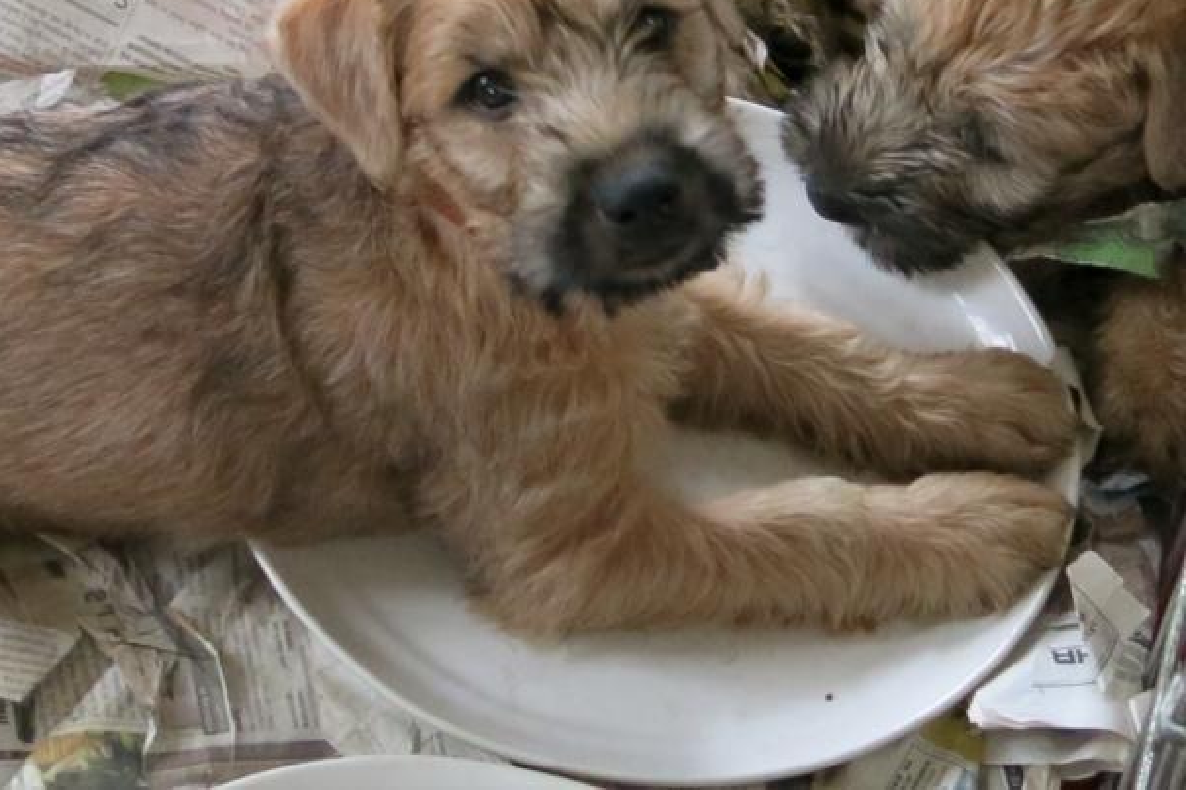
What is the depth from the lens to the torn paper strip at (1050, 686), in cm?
112.1
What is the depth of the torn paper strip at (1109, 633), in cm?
112.7
